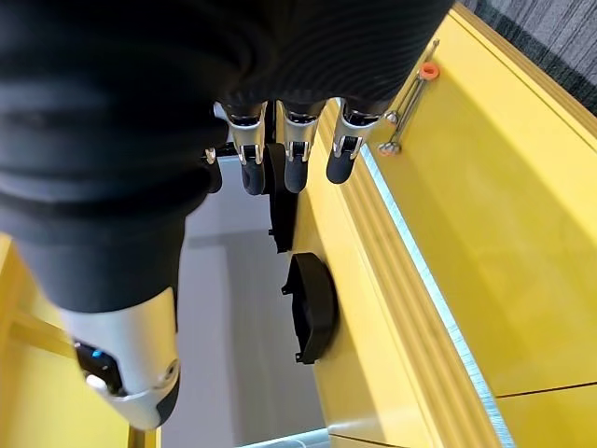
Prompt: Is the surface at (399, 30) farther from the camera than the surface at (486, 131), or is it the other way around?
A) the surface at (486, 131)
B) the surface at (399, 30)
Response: A

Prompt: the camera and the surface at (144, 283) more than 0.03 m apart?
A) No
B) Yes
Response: B

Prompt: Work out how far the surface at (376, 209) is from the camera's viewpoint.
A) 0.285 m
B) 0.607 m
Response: A

